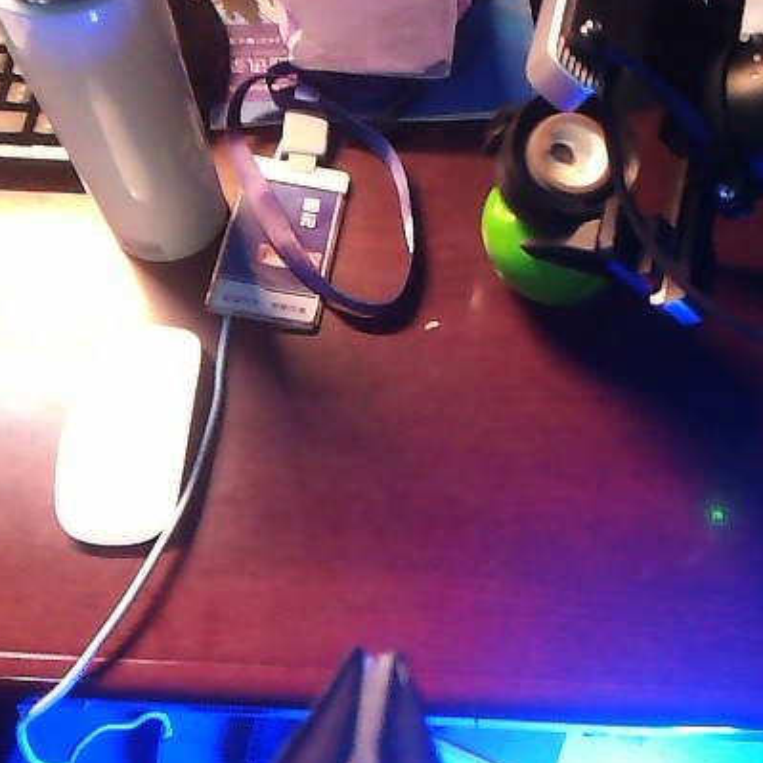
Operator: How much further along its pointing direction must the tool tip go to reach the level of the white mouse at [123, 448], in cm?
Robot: 27.1cm.
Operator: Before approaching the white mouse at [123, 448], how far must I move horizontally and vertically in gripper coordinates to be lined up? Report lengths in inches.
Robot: Left by 6.1in / down by 7.1in.
